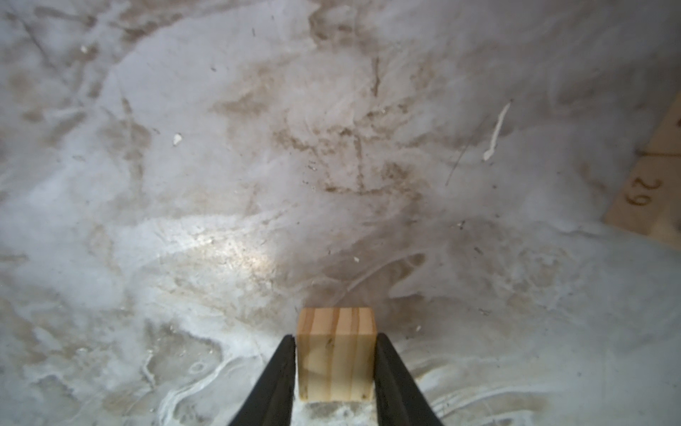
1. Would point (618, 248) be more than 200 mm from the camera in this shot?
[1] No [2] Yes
[1] No
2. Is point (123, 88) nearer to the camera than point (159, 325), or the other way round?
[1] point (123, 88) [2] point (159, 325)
[1] point (123, 88)
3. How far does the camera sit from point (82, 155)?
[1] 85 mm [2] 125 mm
[1] 85 mm
